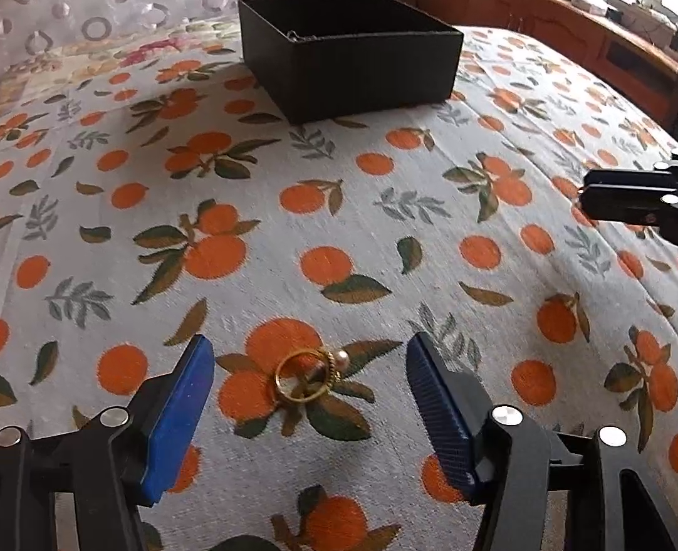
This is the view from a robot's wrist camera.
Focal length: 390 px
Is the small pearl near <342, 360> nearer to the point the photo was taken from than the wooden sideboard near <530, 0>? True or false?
True
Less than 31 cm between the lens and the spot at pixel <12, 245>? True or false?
True
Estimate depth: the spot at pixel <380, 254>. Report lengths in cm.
16.9 cm
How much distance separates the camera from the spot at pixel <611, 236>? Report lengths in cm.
18.9 cm
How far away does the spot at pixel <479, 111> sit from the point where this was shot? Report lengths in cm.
25.7 cm
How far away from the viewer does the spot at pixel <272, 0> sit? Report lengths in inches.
9.9 in
